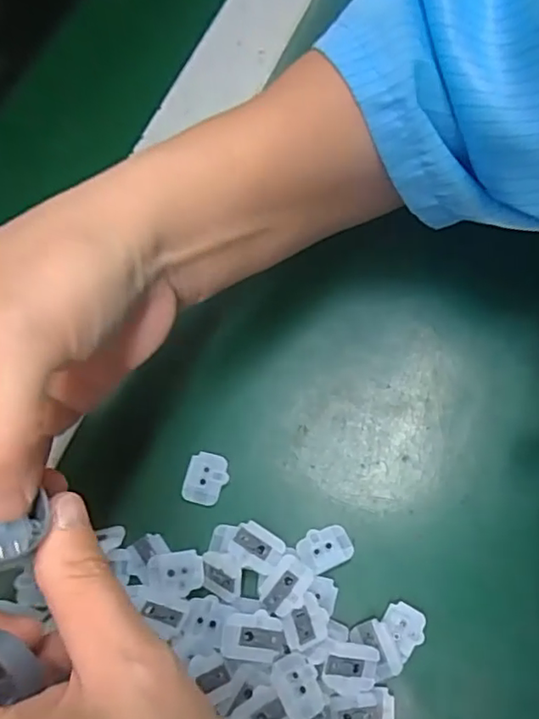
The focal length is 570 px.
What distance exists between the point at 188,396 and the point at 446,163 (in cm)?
15.2

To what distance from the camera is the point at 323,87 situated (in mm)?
222

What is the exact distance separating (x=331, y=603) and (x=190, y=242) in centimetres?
14.6

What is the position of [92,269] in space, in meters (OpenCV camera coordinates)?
(-0.047, -0.024, 0.163)

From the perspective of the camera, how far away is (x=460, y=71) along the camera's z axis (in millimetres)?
222

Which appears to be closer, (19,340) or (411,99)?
(19,340)

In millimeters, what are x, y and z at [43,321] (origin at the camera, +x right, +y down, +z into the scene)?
(-55, -9, 148)

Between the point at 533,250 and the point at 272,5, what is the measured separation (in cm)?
23.7

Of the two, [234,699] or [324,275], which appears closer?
[234,699]

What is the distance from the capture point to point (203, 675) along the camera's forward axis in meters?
0.194

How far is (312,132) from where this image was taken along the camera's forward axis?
21.8cm

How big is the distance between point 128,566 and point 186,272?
0.120 meters

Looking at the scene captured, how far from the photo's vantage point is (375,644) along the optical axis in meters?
0.204

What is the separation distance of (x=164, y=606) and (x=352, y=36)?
234 millimetres

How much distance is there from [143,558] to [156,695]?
101 millimetres

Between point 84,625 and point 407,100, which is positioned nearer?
point 84,625

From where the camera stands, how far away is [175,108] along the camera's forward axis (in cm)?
34.6

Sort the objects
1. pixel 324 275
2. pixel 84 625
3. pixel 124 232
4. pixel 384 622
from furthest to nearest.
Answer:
pixel 324 275 → pixel 384 622 → pixel 124 232 → pixel 84 625

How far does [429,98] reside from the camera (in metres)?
0.229

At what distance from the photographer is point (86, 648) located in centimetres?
14.0

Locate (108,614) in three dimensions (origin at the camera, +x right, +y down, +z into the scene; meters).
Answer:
(-0.041, 0.066, 0.145)

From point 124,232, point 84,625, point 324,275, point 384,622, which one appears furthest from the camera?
point 324,275

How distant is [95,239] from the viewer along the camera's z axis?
0.551 ft
